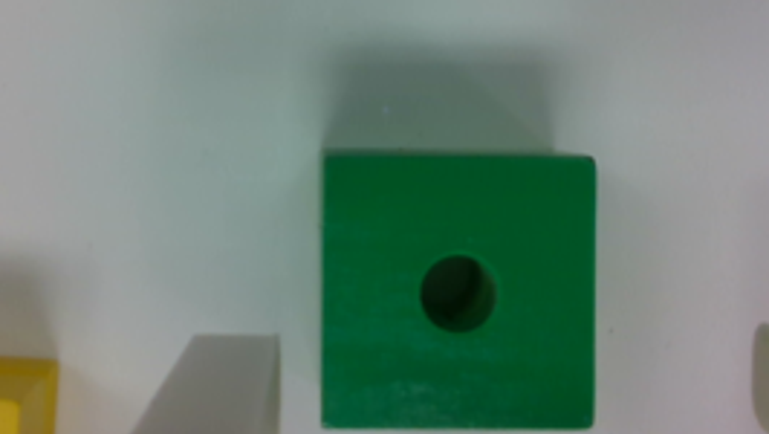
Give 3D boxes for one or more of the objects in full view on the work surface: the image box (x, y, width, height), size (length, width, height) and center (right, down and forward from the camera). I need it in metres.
1. green wooden cube: [321, 153, 275, 275]; [0.059, 0.058, 0.028]; [0.015, 0.014, 0.210] m

